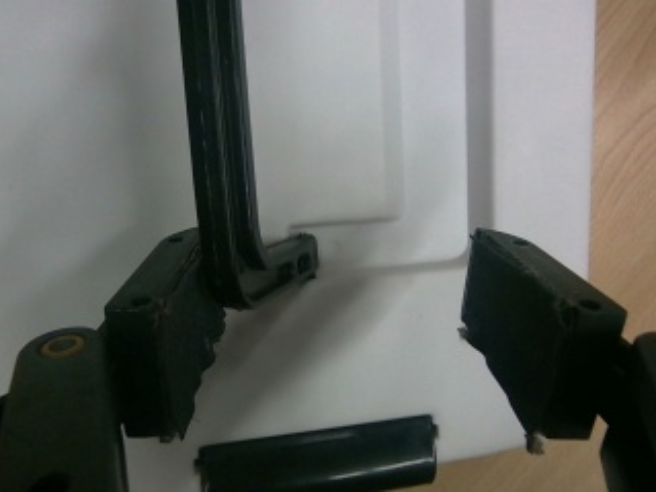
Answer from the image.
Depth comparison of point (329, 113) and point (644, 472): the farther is point (329, 113).
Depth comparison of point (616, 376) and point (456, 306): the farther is point (456, 306).
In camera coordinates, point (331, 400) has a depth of 12.9 centimeters.
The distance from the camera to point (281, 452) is 12.5 centimeters.
